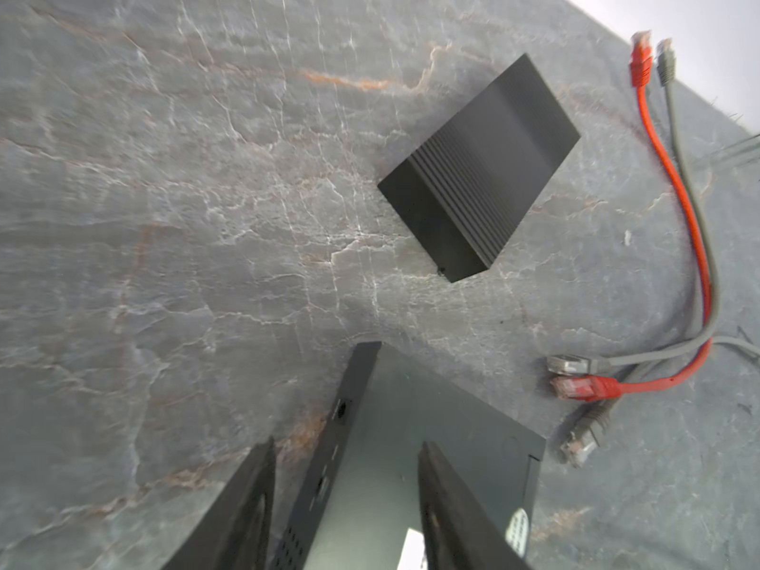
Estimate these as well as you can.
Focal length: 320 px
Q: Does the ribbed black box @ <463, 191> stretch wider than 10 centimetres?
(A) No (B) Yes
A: A
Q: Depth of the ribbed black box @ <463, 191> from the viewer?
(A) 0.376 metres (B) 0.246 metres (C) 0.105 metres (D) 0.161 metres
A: D
